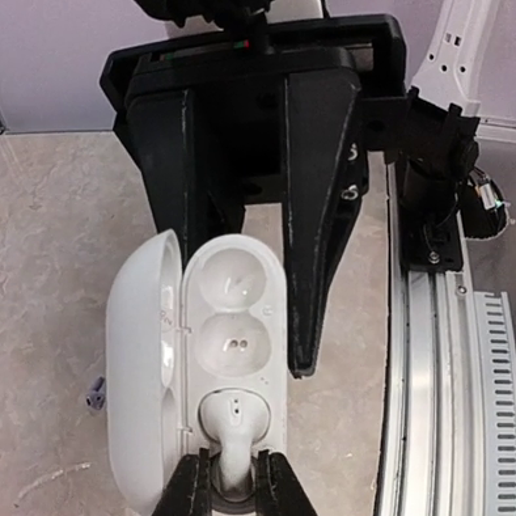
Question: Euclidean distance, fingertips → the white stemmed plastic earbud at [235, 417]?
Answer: 0.014m

